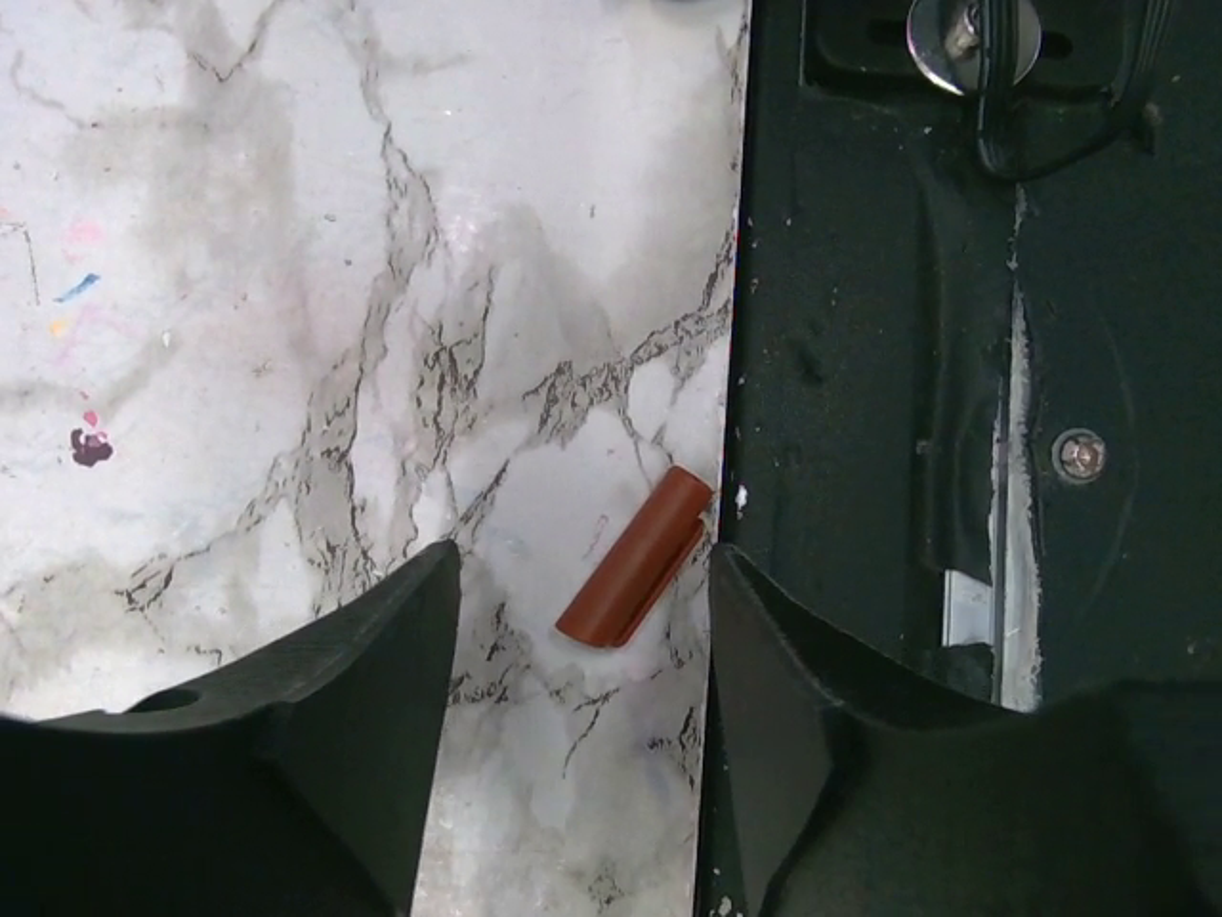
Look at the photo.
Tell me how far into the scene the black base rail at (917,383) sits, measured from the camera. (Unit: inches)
6.5 inches
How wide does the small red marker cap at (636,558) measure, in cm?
1.5 centimeters
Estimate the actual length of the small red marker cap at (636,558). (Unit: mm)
42 millimeters
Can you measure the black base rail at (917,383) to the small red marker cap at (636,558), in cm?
7.4 centimeters
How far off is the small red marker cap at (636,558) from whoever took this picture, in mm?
157 millimeters
